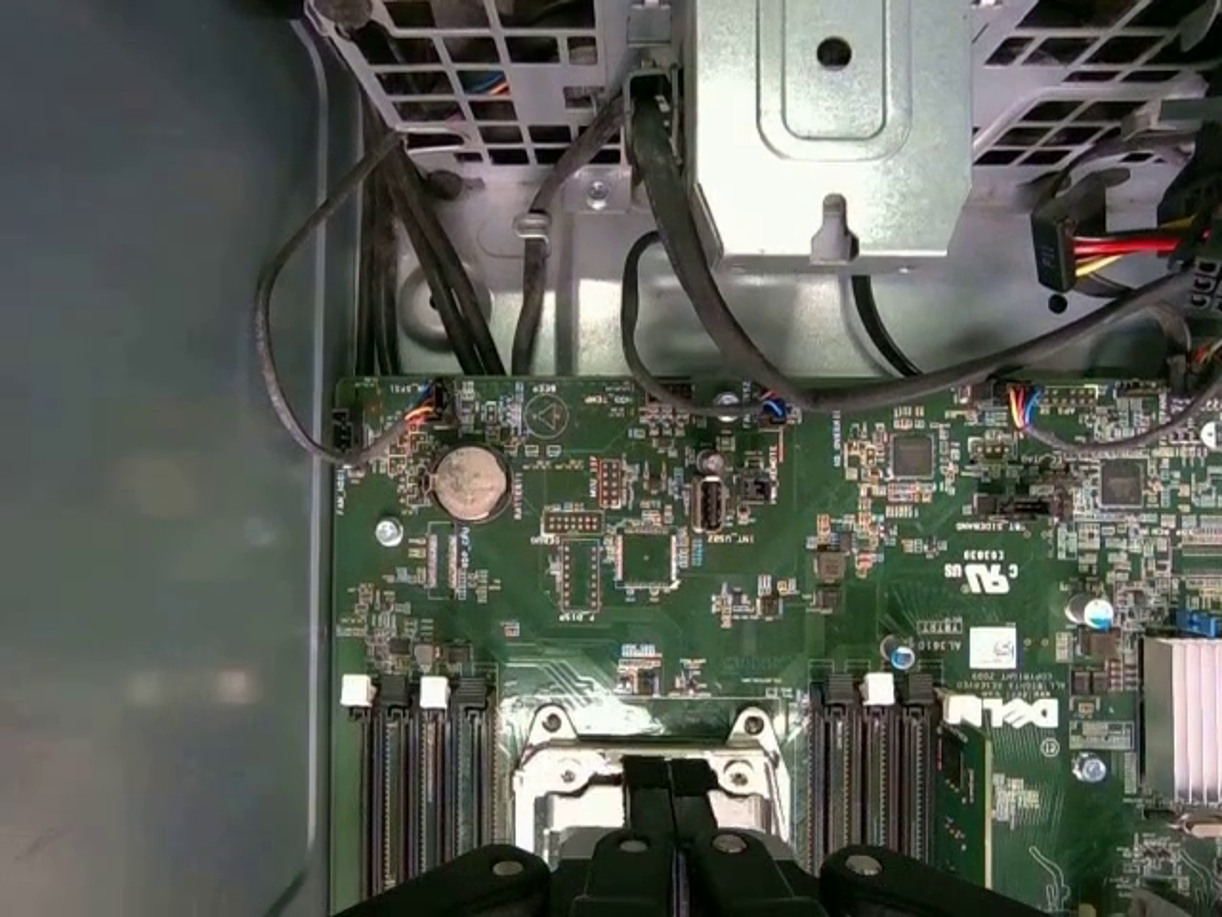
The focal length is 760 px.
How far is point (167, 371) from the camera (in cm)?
14.2
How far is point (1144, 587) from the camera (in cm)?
20.7
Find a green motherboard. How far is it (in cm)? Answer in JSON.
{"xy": [927, 597], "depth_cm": 20.9}
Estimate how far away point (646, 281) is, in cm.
22.6
